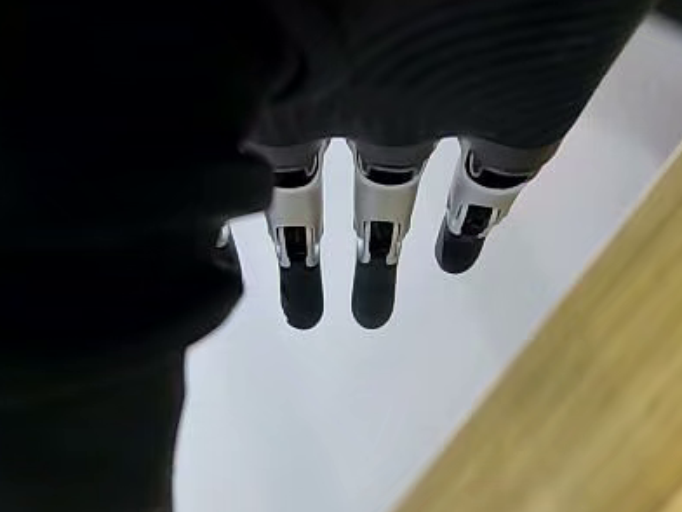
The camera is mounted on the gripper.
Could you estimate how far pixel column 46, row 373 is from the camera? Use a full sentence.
Relative to the camera, pixel column 46, row 373 sits at a depth of 4.4 centimetres.
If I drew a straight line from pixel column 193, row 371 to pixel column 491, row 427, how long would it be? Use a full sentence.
Measured point to point, pixel column 193, row 371 and pixel column 491, row 427 are 17.8 centimetres apart.
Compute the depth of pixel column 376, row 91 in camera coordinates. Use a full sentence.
From the viewpoint of this photo, pixel column 376, row 91 is 6.7 centimetres away.
